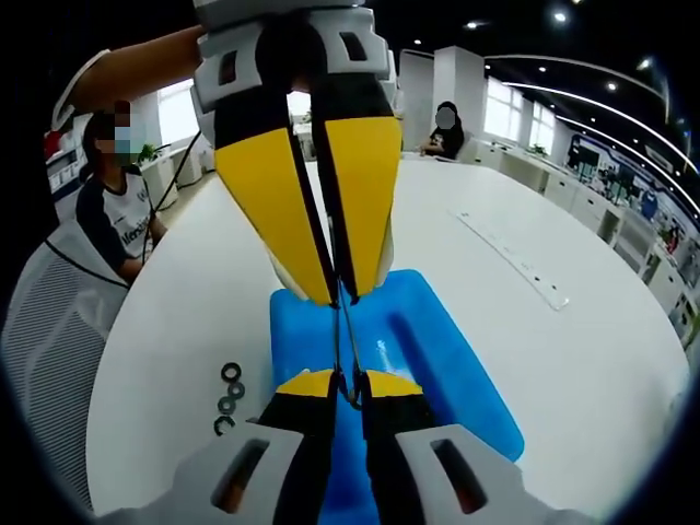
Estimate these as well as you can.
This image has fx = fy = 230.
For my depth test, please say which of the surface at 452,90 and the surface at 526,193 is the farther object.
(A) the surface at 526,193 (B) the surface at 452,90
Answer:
B
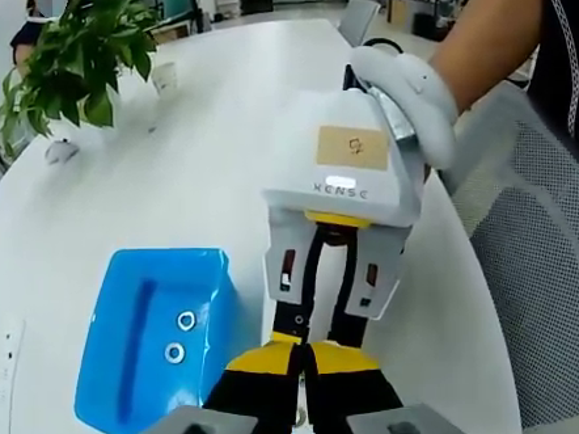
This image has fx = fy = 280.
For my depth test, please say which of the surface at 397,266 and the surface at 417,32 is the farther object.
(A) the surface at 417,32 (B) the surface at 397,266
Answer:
A
